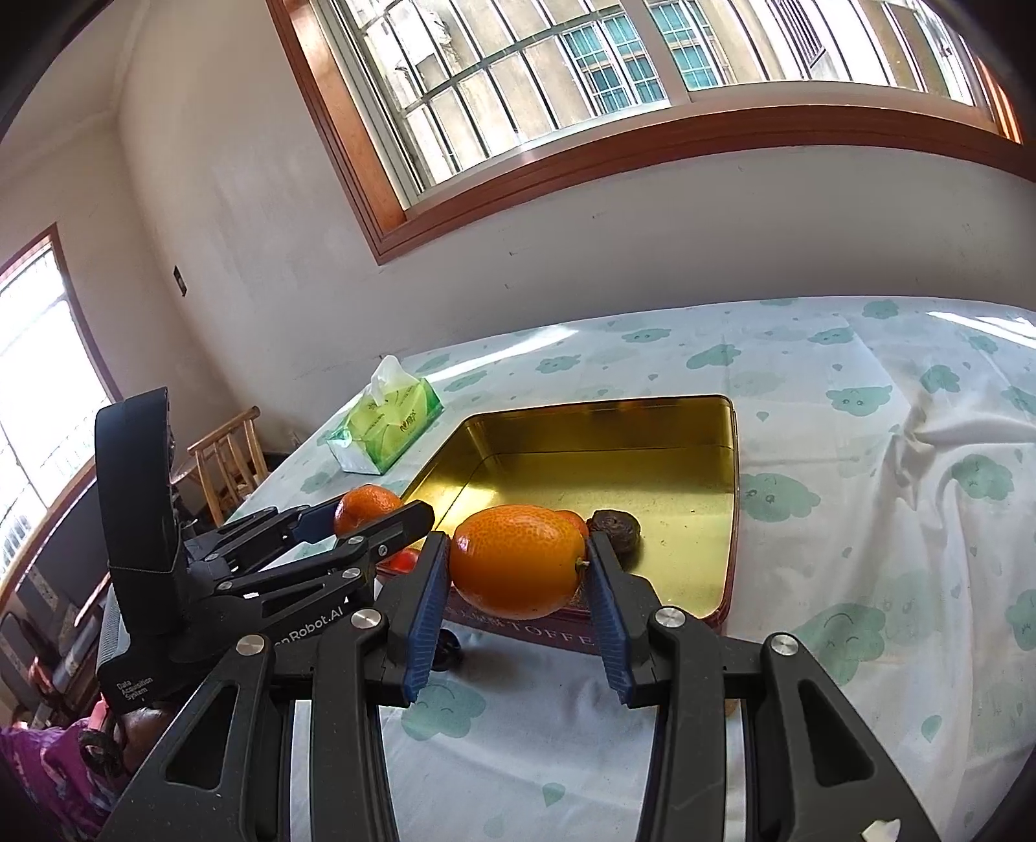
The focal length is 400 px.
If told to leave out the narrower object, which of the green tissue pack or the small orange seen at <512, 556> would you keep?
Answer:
The green tissue pack.
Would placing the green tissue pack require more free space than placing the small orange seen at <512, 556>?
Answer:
Yes.
